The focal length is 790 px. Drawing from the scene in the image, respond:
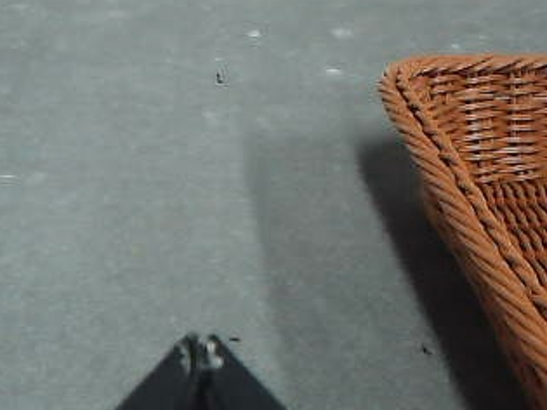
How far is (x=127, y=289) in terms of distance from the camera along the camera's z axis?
0.324 metres

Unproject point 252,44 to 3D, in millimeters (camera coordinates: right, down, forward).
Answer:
(-15, -114, 557)

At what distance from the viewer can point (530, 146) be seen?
39.9cm

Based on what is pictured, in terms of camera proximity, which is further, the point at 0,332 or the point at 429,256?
the point at 429,256

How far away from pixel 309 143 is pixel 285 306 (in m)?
0.141

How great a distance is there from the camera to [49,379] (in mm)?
278

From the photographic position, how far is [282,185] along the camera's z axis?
0.401 m

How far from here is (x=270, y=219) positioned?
14.74 inches

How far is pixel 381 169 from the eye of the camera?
1.380 ft

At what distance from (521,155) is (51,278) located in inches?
9.17

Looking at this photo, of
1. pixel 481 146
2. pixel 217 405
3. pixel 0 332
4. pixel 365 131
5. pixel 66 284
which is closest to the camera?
pixel 217 405

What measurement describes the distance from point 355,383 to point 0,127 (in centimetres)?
25.7

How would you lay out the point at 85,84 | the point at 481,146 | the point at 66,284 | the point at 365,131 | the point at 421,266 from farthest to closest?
the point at 85,84 → the point at 365,131 → the point at 481,146 → the point at 421,266 → the point at 66,284

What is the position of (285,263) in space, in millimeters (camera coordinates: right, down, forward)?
(5, 25, 346)

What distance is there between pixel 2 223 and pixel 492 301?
0.724ft

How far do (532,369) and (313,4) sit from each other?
0.462 meters

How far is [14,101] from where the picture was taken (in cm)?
46.2

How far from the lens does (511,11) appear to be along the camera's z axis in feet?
2.101

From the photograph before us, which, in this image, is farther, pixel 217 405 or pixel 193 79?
pixel 193 79

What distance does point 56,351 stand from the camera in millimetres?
290

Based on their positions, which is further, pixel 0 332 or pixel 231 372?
pixel 0 332

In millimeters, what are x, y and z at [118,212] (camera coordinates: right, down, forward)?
(-73, 4, 370)
